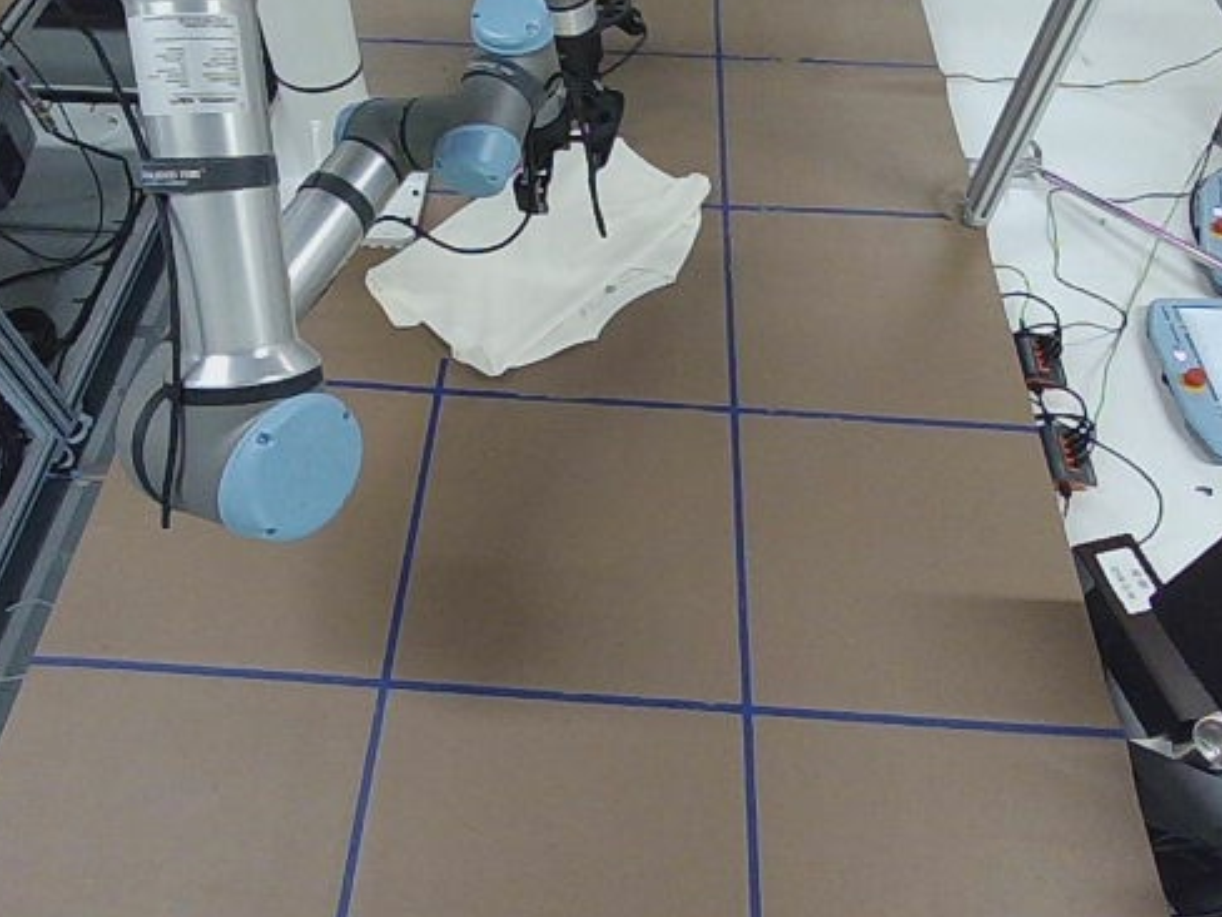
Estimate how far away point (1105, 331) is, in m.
1.45
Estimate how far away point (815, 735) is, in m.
0.99
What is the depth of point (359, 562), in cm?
110.4
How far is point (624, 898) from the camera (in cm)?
89.8
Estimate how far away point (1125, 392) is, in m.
1.39
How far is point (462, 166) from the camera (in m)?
0.86
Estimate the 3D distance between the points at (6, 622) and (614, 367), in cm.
150.5
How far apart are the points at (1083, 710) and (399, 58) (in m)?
1.48
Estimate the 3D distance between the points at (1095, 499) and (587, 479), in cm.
71.2
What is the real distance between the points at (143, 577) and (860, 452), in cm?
89.7
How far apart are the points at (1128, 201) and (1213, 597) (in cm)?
95.5
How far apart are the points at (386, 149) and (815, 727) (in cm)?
75.2
